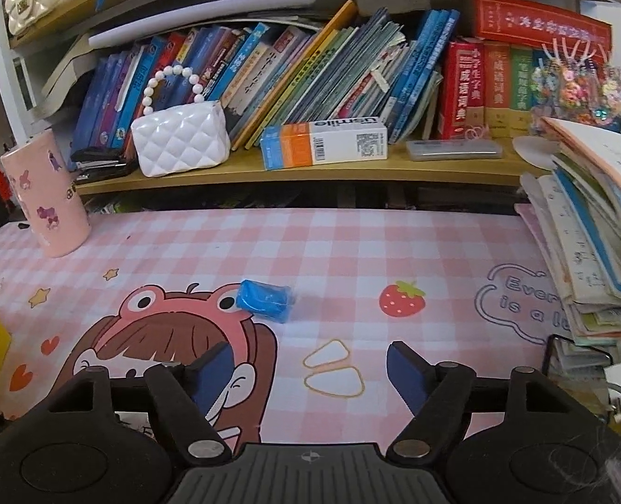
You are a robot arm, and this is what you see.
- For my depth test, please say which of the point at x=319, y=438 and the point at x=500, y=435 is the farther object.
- The point at x=319, y=438.
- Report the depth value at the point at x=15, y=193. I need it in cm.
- Looks like 33.0 centimetres.
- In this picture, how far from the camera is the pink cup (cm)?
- The pink cup sits about 34.8 centimetres away.
